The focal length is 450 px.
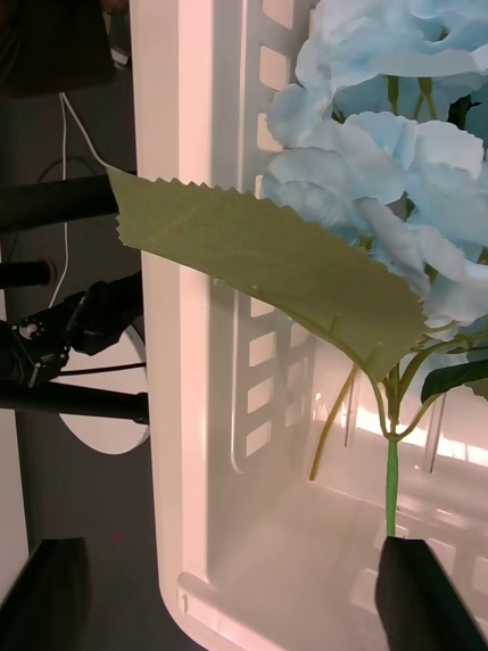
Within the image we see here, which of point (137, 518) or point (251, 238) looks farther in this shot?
point (137, 518)

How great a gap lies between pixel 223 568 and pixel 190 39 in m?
0.24

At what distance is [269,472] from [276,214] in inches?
7.13

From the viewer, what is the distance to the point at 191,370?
0.20 metres

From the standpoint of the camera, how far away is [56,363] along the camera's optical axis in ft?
1.24

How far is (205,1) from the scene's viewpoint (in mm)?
154

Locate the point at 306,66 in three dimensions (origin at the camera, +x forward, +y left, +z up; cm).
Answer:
(16.2, -2.3, 9.4)

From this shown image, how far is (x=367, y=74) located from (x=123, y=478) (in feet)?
5.12

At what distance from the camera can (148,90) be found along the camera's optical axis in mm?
180

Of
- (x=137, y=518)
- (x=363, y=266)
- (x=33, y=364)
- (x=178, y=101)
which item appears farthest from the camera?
(x=137, y=518)

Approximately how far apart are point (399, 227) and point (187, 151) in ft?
0.30

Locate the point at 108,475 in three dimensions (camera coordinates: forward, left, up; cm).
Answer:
(154.8, 47.5, -52.6)

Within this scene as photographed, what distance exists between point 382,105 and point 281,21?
6.4 centimetres

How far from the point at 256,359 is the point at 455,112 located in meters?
0.13

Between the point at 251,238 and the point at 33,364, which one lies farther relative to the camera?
the point at 33,364

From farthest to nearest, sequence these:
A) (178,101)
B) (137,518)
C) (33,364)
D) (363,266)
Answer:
(137,518) → (33,364) → (178,101) → (363,266)

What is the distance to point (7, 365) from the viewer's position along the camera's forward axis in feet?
1.17

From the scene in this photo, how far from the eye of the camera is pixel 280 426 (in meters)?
0.26

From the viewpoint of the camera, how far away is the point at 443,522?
0.835ft

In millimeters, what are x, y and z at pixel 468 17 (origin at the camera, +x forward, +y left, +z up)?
(131, -65, 90)

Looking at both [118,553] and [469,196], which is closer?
[469,196]

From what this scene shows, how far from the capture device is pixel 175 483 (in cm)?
21.9

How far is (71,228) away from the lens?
1.39m
